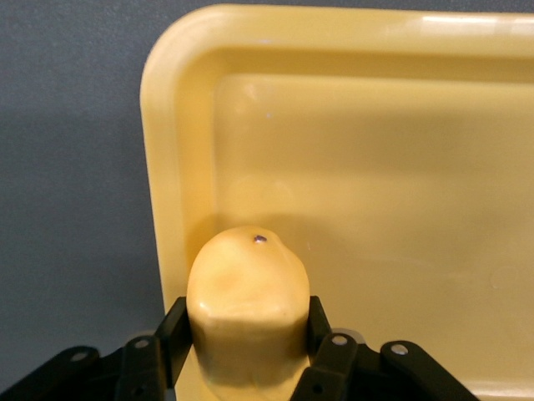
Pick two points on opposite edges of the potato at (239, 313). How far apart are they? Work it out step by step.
Actual size: about 5.0 cm
Edges: (188, 313), (309, 313)
Apparent size = 309 - 188 = 121 px
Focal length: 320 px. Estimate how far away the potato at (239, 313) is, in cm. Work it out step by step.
Distance from the camera = focal length * actual size / apparent size = 320 * 5.0 / 121 = 13.2 cm
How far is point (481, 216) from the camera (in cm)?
17.9
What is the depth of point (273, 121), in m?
0.160
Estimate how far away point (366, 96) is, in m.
0.156
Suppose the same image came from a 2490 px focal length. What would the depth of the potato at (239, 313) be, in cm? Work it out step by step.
Distance from the camera = focal length * actual size / apparent size = 2490 * 5.0 / 121 = 102.9 cm
